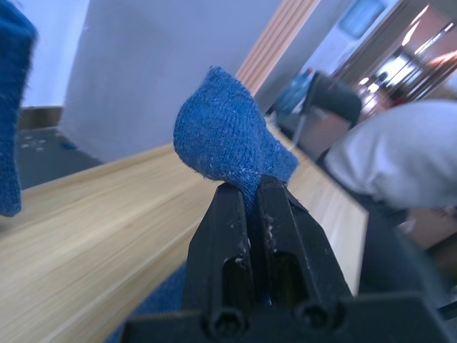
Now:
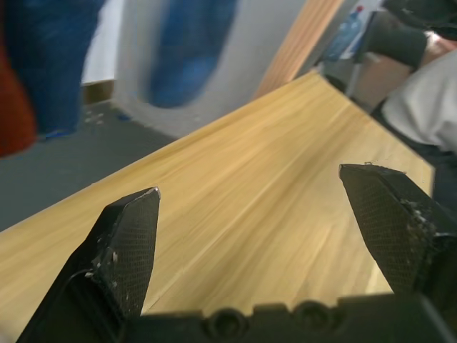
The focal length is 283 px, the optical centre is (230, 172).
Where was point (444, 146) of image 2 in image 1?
[378, 196]
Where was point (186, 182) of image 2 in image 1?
[103, 211]
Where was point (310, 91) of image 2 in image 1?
hidden
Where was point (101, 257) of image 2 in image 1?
on the gripper
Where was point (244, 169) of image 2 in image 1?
[174, 202]
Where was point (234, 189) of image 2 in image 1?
[159, 222]
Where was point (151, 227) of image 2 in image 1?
on the gripper
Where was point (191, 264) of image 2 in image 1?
[90, 305]
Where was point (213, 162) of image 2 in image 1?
[139, 192]
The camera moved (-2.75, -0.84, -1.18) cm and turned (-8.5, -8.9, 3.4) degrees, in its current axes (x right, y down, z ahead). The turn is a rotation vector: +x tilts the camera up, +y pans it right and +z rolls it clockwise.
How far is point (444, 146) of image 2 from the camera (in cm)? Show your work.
Match in image 1: (378, 196)
Lens distortion: small
Corrected for the turn = (378, 196) rotated by (8.5, 8.9, -3.4) degrees = (440, 143)
Parallax in x = 440 - 444 = -4 px, too small to triangulate
Depth: about 85.9 cm
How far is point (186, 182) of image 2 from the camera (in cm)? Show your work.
Match in image 1: (103, 211)
Lens distortion: small
Corrected for the turn = (103, 211) rotated by (8.5, 8.9, -3.4) degrees = (155, 173)
Parallax in x = 155 - 186 = -31 px
Pixels from centre = 155 - 230 = -75 px
Depth = (focal length * move right - pixels from centre * move ahead) / parallax = (283 * (-2.75) - (-75) * (-1.18)) / (-31) = (-778.25 - 88.5) / (-31) = -866.75 / (-31) = 28.0 cm
